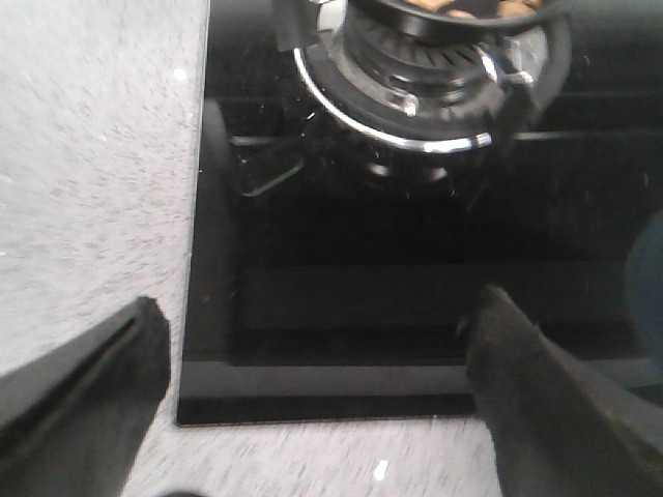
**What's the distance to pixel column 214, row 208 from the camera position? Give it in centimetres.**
29.2 cm

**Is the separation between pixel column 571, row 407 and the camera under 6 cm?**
no

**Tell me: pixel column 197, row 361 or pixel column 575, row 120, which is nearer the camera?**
pixel column 197, row 361

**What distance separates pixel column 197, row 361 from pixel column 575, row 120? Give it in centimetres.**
27.0 cm

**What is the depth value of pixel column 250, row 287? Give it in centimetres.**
27.3 cm

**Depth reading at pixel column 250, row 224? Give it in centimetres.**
28.9 cm

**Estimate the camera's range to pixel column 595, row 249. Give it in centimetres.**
29.0 cm

